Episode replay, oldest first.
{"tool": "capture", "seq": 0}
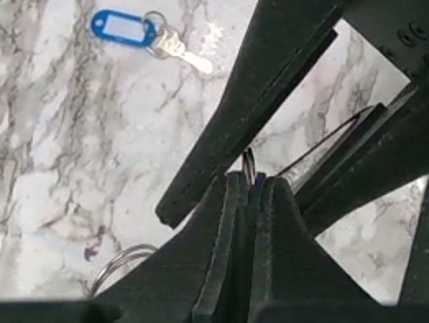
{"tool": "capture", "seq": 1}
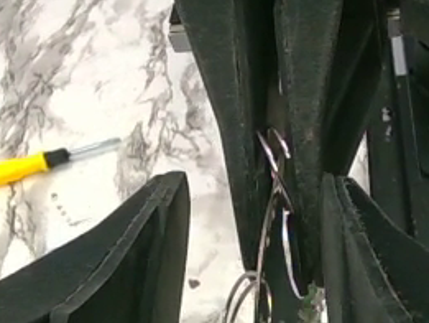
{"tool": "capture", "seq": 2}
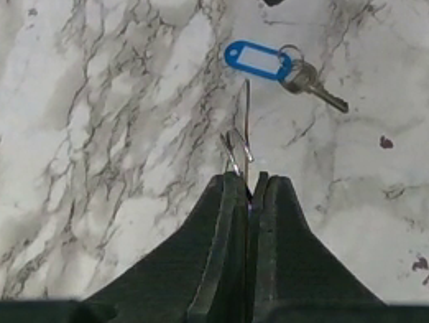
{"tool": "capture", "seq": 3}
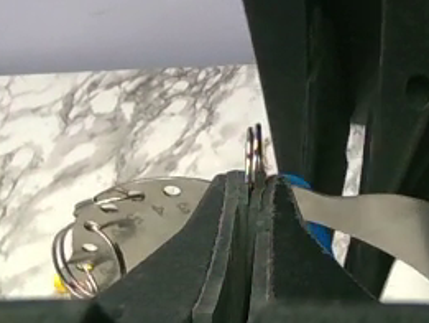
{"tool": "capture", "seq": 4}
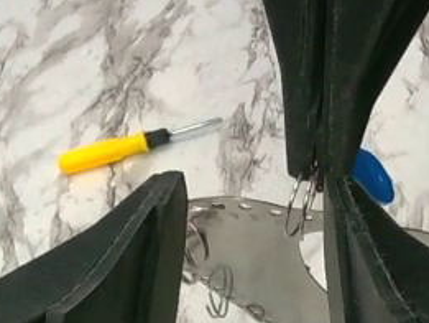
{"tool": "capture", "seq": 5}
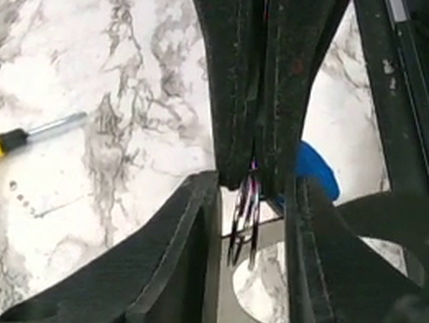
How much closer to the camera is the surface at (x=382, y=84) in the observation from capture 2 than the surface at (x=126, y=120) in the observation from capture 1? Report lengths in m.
0.196 meters.

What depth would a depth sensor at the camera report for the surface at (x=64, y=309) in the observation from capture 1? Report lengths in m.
0.077 meters.

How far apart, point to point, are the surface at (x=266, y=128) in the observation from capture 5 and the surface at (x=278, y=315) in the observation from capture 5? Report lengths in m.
0.291 meters.

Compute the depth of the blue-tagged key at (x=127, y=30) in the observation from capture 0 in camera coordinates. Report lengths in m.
0.474 meters.

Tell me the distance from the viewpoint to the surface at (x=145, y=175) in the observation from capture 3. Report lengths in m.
0.707 meters.

